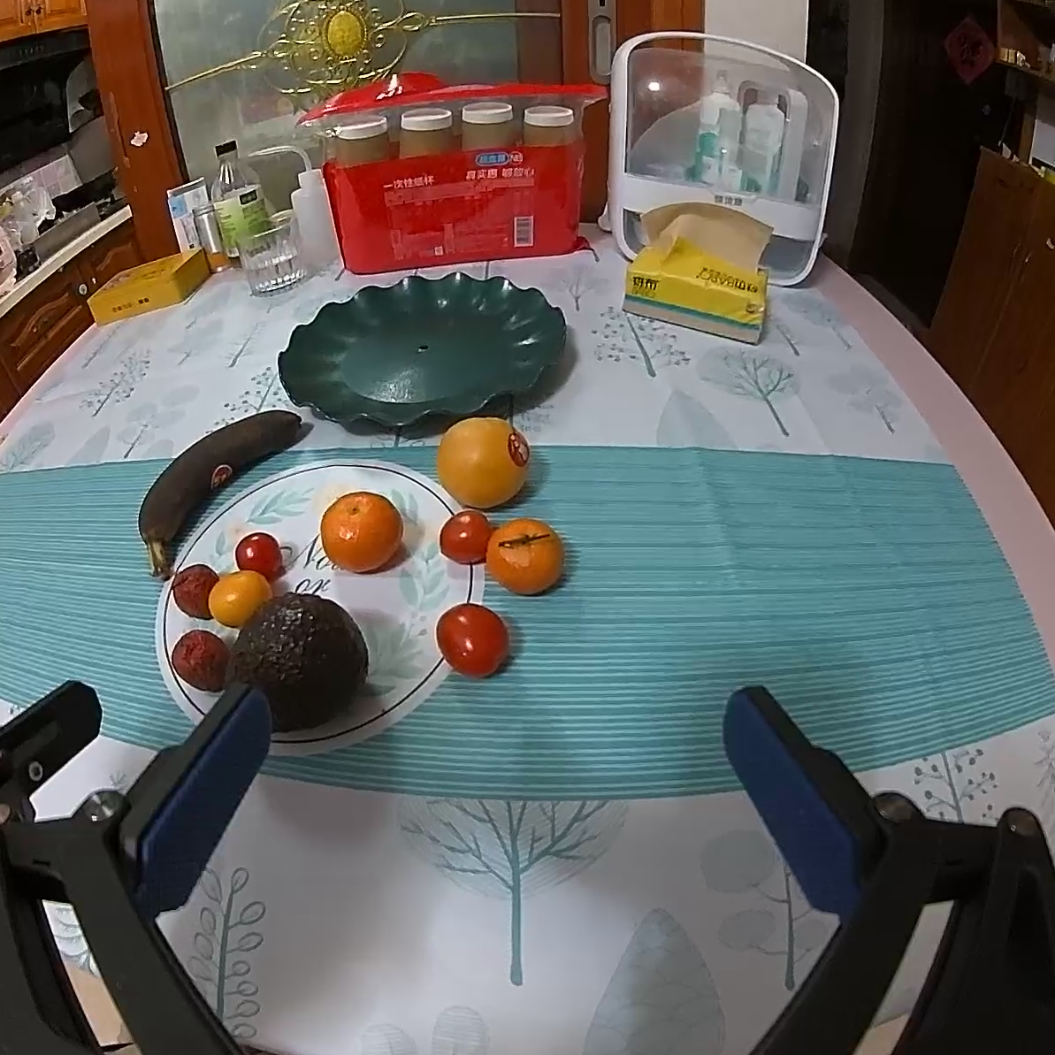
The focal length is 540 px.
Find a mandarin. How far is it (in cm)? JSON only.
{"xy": [523, 556], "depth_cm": 26.5}
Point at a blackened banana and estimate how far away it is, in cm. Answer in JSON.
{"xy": [212, 477], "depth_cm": 33.6}
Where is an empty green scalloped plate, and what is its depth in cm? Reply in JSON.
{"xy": [424, 348], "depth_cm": 44.4}
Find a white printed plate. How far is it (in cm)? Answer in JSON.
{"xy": [407, 676], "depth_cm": 25.8}
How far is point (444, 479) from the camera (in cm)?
31.1
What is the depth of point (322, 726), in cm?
24.0
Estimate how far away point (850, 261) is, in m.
2.375
